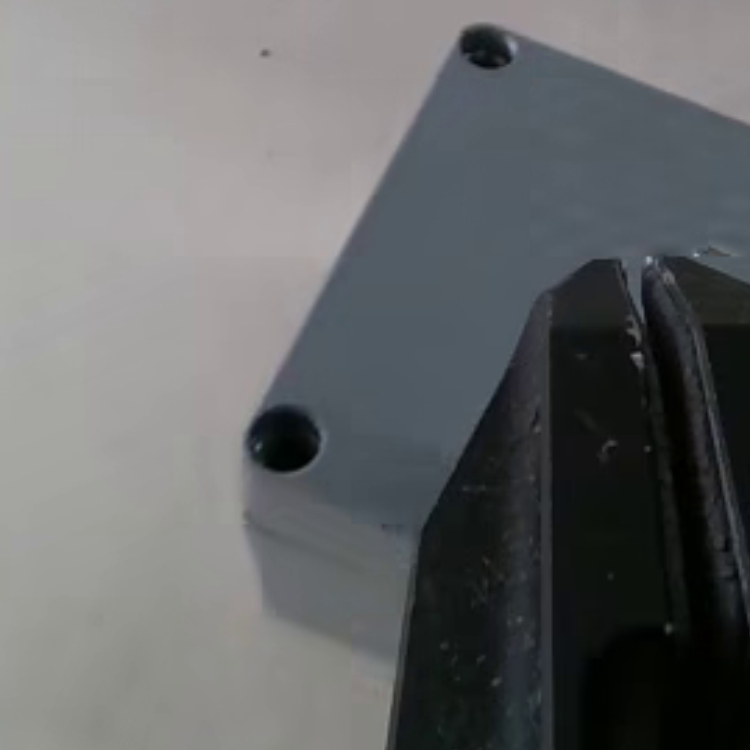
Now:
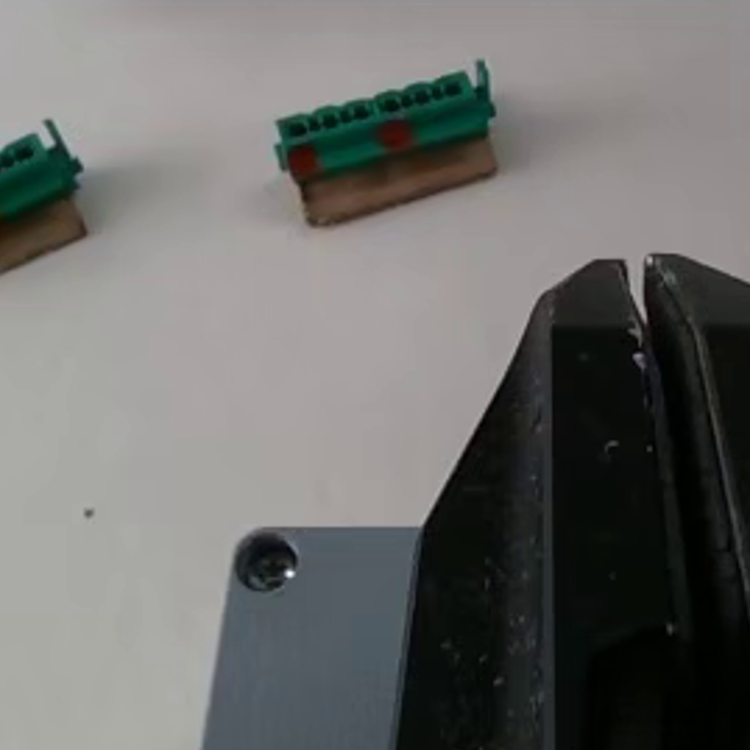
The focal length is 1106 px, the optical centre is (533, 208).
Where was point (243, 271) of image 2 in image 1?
out of view
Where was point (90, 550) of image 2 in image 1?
[256, 79]
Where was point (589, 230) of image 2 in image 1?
out of view
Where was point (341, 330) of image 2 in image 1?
[528, 3]
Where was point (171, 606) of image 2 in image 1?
[313, 147]
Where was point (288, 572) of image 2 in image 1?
[496, 70]
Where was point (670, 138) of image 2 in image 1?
out of view
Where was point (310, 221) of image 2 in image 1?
out of view
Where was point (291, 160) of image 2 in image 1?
out of view
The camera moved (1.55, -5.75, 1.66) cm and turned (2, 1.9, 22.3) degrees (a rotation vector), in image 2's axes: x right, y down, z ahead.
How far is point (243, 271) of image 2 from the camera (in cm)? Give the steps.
Same point in image 1: out of view, so can't triangulate
Depth ≈ 24.2 cm
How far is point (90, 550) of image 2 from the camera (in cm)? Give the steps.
Same point in image 1: (256, 79)
Lens distortion: small
With the camera's turn undone = (256, 79) rotated by (-2, -1.9, -22.3) degrees = (197, 239)
Disparity in y = 239 - 550 = -311 px
Pixels from centre = 239 - 208 = 31 px
Depth = (focal length * move down - pixels from centre * move ahead) / disparity = (1106 * (-5.75) - 31 * 1.66) / (-311) = (-6359.5 - 51.46) / (-311) = -6410.96 / (-311) = 20.6 cm
